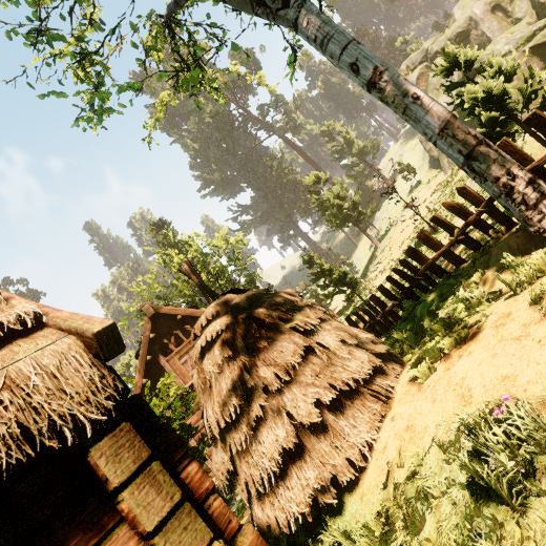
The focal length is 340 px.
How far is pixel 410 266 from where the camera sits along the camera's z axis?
852 centimetres

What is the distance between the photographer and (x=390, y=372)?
488 centimetres

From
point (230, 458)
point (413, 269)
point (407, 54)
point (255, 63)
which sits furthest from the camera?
point (255, 63)

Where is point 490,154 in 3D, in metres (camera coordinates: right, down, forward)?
(3.42, -1.86, 4.93)

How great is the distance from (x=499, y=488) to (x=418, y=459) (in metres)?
1.22

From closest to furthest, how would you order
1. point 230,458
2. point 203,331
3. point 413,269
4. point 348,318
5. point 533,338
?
point 533,338
point 230,458
point 203,331
point 413,269
point 348,318

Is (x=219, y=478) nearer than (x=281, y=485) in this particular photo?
No

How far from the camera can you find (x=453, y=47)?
6.50 m

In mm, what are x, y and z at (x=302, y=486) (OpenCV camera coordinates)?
(372, 2507, 4125)

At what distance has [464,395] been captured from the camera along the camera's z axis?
3.23m

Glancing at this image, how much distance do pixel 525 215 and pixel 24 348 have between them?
6.40m

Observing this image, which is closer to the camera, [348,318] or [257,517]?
[257,517]

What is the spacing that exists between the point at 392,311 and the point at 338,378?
6.15m

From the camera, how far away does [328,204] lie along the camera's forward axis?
35004mm

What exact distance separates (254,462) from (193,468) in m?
1.68

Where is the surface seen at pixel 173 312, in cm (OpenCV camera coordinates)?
(-475, 185, 1687)

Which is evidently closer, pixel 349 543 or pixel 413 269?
pixel 349 543

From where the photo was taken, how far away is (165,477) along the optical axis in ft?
8.76

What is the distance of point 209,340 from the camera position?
5099 mm

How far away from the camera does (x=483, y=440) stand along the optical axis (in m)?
2.36

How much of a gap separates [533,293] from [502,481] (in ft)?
7.21

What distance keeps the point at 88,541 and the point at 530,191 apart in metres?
6.43

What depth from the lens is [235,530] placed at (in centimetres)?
293
